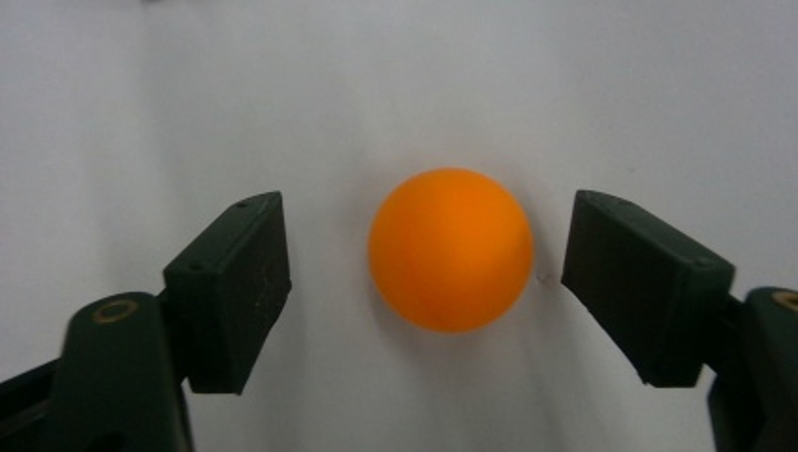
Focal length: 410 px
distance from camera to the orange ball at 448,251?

Maybe 88mm.

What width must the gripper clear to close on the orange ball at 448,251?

Somewhere near 39mm.

